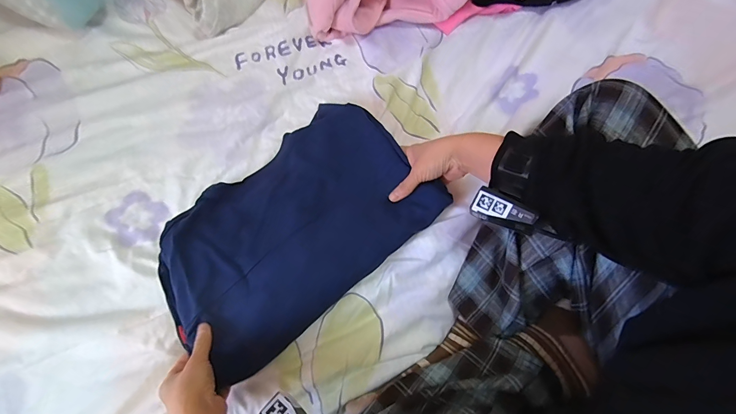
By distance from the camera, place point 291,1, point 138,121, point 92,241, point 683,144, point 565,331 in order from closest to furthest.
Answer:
1. point 683,144
2. point 565,331
3. point 92,241
4. point 138,121
5. point 291,1

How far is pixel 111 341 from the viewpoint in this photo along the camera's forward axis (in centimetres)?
45.4

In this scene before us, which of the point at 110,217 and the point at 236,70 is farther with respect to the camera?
the point at 236,70

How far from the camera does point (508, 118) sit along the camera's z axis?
1.792 ft

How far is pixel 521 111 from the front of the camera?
546 mm

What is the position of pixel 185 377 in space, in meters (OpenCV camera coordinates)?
(-0.187, 0.175, 0.361)

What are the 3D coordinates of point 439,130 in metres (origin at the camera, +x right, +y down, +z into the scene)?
(0.111, -0.119, 0.544)

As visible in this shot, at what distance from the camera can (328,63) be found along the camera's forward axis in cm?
58.5

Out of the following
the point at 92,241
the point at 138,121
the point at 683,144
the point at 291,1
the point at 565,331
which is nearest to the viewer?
the point at 683,144

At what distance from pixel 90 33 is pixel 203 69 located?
0.203 meters

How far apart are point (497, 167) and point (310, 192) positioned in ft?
0.811

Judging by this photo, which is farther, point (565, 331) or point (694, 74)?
point (694, 74)

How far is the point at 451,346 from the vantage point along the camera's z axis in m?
0.463

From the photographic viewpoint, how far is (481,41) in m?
0.581

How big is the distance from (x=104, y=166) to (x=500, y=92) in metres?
0.616

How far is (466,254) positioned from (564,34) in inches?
15.66

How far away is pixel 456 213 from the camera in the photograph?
19.14 inches

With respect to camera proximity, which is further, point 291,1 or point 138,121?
point 291,1

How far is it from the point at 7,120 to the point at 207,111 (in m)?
0.299

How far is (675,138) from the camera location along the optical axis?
0.373 m

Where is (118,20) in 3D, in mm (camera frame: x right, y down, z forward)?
(-426, -319, 601)

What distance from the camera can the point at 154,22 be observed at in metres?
0.600

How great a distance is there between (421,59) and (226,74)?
319 millimetres
